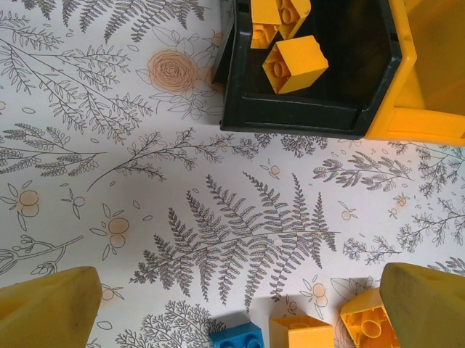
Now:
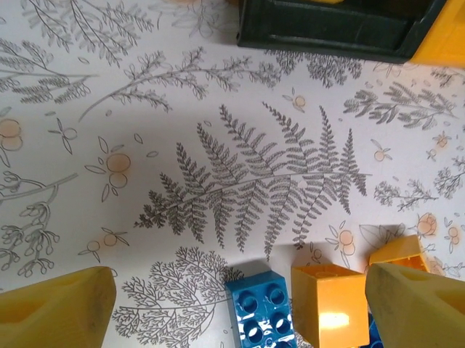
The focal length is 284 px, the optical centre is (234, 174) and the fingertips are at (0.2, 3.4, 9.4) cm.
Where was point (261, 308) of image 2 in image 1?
out of view
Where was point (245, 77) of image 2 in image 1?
[228, 151]
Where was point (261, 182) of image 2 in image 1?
[241, 241]
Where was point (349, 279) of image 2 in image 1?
[317, 330]
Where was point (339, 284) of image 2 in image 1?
[309, 335]
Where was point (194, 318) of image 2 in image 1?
out of view
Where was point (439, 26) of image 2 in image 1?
[383, 112]
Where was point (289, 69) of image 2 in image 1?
[265, 143]
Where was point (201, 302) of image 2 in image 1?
out of view
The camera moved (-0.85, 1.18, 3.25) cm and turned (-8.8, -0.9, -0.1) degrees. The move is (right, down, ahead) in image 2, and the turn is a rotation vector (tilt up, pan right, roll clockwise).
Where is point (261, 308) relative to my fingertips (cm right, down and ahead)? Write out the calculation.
In image 1: out of view, so can't triangulate
Depth ≈ 15.5 cm
Right of the camera = (x - centre x) * depth / focal length = (261 - 234) * 15.5 / 284 = 1.5 cm
Down from the camera = (y - centre y) * depth / focal length = (308 - 174) * 15.5 / 284 = 7.3 cm
Offset = (right, down, depth) - fingertips = (1.5, 7.3, 15.5) - (0.2, 3.4, 9.4) = (1.3, 3.9, 6.1) cm
Is that point where the fingertips would close? no
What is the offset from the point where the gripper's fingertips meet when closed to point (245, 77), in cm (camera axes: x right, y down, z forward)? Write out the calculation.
In image 1: (228, 151)
Lens distortion: small
With the camera's turn undone = (228, 151) rotated by (8.8, 0.9, 0.1) degrees = (232, 106)
Parallax in y = 106 - 77 = 29 px
Pixels from centre = 106 - 174 = -68 px
Depth = (focal length * move down - pixels from centre * move ahead) / parallax = (284 * 1.18 - (-68) * 3.25) / 29 = (335.12 - (-221)) / 29 = 556.12 / 29 = 19.2 cm
Right of the camera = (x - centre x) * depth / focal length = (245 - 234) * 19.2 / 284 = 0.7 cm
Down from the camera = (y - centre y) * depth / focal length = (77 - 174) * 19.2 / 284 = -6.6 cm
Offset = (right, down, depth) - fingertips = (0.7, -6.6, 19.2) - (0.2, 3.4, 9.4) = (0.5, -10.0, 9.8) cm
Is that point where the fingertips would close? no
